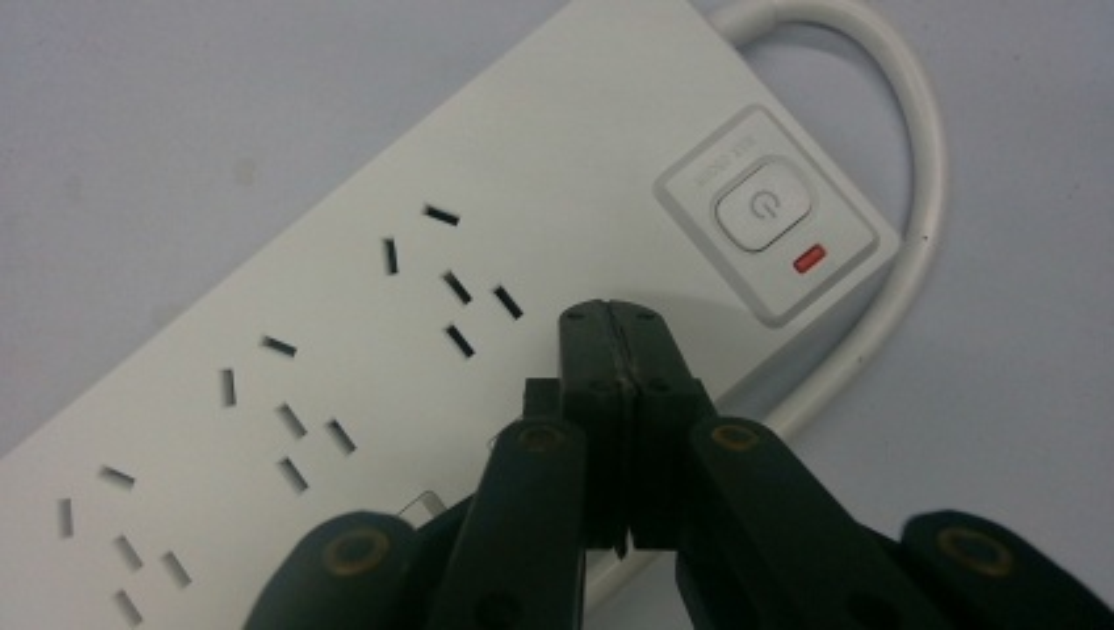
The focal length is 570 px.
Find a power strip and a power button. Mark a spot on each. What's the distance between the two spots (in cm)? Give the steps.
Power strip: pixel (616, 177), depth: about 11.8 cm
Power button: pixel (763, 206), depth: about 11.3 cm
Offset in the image plane: about 2.9 cm
Depth offset = 11.8 - 11.3 = 0.5 cm
Total distance = sqrt(offset in the image plane^2 + depth offset^2) = sqrt(2.9^2 + 0.5^2) = 2.9 cm
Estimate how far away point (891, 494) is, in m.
0.133
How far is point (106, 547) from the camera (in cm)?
12.0
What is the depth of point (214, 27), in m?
0.154
